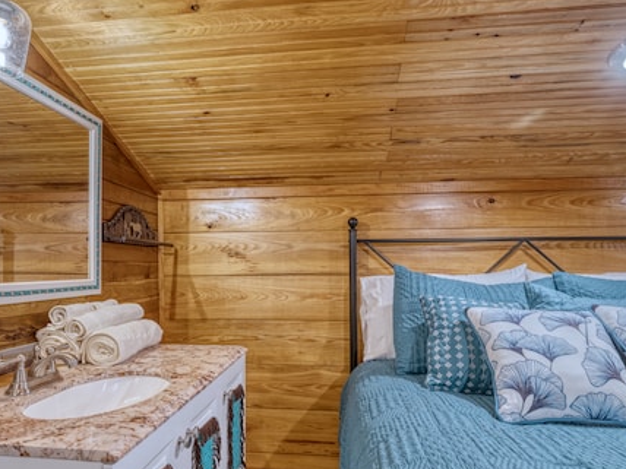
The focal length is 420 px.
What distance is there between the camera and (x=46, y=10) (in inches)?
54.2

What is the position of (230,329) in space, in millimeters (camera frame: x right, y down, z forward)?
(-445, 508, 2221)

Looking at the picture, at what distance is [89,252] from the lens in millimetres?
1628

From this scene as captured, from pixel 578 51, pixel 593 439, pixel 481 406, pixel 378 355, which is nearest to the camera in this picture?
pixel 593 439

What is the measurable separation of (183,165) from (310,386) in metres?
1.31

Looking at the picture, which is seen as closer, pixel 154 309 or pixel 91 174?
pixel 91 174

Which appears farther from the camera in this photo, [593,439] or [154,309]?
[154,309]

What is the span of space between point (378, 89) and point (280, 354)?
1.36 m

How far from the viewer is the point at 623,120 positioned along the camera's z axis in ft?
6.22

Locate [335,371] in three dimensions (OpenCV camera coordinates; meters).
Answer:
(0.11, 0.71, 2.17)

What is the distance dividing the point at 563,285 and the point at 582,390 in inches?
27.5

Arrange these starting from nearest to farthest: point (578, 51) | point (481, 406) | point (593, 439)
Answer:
point (593, 439)
point (481, 406)
point (578, 51)

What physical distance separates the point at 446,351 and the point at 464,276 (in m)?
0.55

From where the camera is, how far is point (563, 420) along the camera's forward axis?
1.21 meters

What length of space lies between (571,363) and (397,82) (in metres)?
1.13

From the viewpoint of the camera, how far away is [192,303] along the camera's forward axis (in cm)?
224

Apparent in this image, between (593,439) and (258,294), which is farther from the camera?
(258,294)

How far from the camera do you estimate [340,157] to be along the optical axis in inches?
81.6

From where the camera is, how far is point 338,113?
1824 mm

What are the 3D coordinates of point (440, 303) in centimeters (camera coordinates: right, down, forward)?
(47, 26, 161)

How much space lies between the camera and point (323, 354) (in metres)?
2.18

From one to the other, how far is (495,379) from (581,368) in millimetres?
234

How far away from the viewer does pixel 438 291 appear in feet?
5.81
